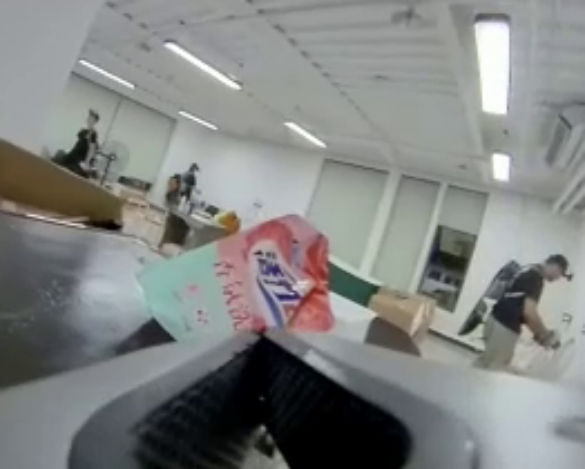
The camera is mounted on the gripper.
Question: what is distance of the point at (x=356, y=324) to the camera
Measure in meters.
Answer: 2.74

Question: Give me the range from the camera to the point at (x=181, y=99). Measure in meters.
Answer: 4.88

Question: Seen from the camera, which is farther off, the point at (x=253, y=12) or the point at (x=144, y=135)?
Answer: point at (x=144, y=135)

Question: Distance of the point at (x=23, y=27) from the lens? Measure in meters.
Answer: 0.94

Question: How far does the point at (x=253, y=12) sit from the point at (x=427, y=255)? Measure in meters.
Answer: 4.05

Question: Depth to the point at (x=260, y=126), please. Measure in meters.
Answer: 5.32

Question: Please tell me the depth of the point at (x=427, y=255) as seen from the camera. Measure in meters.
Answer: 4.93

